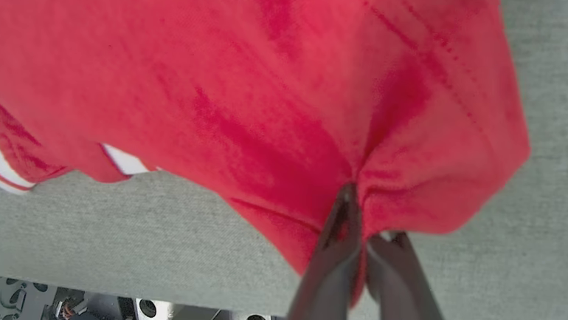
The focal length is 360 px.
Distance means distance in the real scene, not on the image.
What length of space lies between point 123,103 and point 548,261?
0.153m

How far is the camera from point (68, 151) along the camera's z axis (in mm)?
144

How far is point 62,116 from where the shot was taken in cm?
13.3

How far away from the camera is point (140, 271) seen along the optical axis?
182 millimetres

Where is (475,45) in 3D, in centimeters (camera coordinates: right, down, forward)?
(4.9, -3.0, 8.7)

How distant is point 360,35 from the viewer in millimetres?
92

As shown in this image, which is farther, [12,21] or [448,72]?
[12,21]

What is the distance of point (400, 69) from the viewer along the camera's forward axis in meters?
0.093

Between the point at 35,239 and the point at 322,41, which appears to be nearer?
the point at 322,41

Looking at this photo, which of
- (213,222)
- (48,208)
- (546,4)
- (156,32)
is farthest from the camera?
(48,208)

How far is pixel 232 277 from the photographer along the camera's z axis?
6.48 inches

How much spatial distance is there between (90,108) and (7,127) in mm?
48

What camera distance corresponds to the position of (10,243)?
21.0cm

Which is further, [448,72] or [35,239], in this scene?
[35,239]

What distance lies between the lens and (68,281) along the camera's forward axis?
20.7cm

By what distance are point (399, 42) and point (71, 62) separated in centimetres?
10.1

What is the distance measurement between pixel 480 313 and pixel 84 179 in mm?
170

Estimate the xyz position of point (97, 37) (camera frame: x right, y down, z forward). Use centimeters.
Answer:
(-5.5, -3.7, 12.1)

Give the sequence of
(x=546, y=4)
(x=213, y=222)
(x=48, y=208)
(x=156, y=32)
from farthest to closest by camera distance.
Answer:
(x=48, y=208)
(x=213, y=222)
(x=156, y=32)
(x=546, y=4)

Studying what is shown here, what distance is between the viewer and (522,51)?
0.309ft

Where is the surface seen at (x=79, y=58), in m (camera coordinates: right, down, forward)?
(-0.062, -0.031, 0.125)

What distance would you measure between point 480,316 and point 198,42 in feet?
0.460
